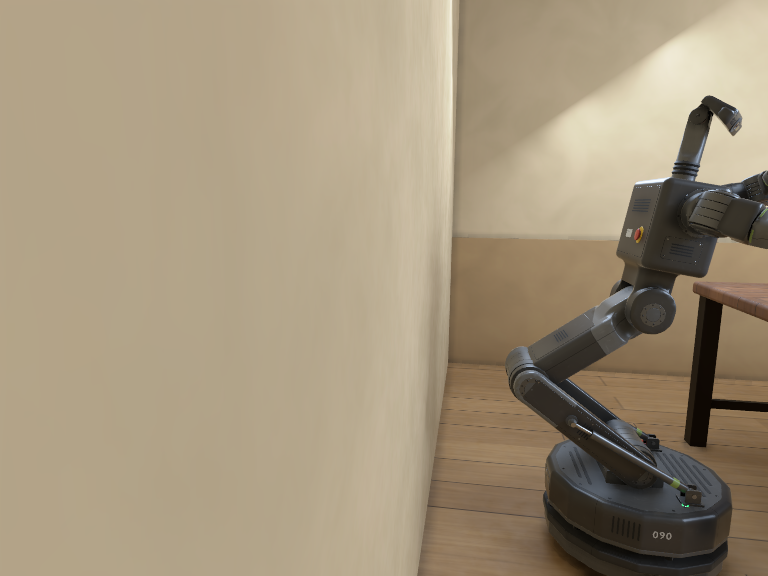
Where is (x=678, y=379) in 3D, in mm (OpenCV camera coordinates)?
(1839, 571, 3224)

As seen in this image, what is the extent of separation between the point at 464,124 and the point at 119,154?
10.985 feet

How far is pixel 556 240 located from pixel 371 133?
114.59 inches

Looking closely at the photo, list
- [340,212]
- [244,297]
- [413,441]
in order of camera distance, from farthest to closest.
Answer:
[413,441]
[340,212]
[244,297]

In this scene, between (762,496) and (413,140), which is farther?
(762,496)

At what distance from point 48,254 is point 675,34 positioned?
371.7 centimetres

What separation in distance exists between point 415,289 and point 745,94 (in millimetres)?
2997

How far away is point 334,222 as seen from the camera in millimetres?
444

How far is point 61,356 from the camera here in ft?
0.490

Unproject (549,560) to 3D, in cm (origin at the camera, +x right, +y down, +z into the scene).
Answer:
(50.3, 82.8, 156.9)

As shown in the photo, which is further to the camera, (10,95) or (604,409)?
(604,409)

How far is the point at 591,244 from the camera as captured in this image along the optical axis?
3248 mm

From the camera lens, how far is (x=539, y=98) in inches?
126.40

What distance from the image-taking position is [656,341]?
3276 mm

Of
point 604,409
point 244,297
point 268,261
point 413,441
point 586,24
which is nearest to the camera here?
point 244,297

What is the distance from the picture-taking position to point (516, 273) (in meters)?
3.352

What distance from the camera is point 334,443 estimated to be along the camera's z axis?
472 millimetres

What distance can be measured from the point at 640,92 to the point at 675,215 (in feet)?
7.095

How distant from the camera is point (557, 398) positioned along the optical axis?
1.480 meters

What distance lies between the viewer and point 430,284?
160.8cm

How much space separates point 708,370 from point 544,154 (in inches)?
63.60

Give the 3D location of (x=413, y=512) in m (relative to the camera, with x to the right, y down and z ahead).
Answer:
(0.075, 0.567, 1.305)

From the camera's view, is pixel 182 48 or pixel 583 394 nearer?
pixel 182 48
